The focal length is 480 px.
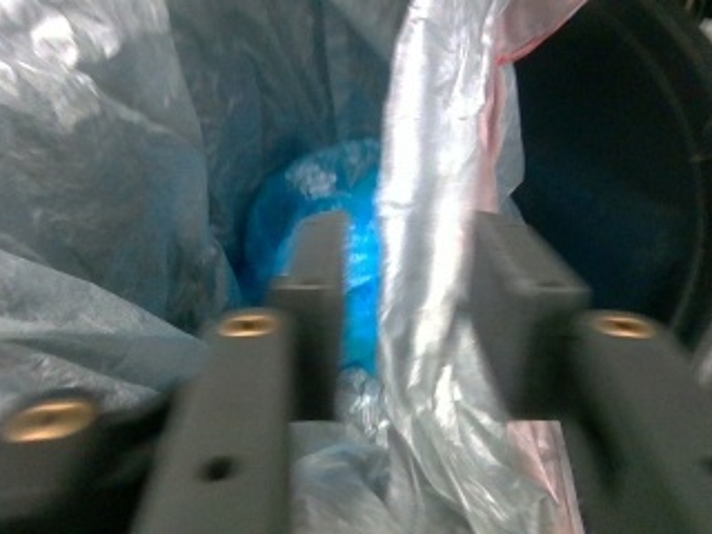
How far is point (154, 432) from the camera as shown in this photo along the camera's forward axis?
6.9 centimetres

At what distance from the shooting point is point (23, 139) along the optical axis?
0.551ft

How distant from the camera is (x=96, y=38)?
187 mm

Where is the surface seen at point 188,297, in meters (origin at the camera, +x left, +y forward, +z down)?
(0.090, 0.264, 0.016)

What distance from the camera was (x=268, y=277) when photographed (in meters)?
0.30

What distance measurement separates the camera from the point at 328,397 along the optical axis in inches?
3.36

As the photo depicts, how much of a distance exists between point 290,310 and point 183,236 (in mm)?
187

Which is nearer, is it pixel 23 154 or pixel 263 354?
pixel 263 354

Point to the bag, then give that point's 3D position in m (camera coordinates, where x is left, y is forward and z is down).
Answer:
(432, 212), at (-0.020, 0.124, -0.014)

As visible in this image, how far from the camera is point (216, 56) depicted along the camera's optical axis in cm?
23.8

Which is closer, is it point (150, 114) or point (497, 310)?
point (497, 310)

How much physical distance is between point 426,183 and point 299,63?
0.550ft

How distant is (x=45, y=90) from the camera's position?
17.3cm

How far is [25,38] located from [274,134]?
0.14 metres

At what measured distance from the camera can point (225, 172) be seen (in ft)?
0.92

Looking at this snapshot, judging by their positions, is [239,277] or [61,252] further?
[239,277]

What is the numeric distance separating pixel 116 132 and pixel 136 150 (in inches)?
0.52

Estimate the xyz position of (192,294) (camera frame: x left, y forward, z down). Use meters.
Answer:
(0.088, 0.266, 0.015)
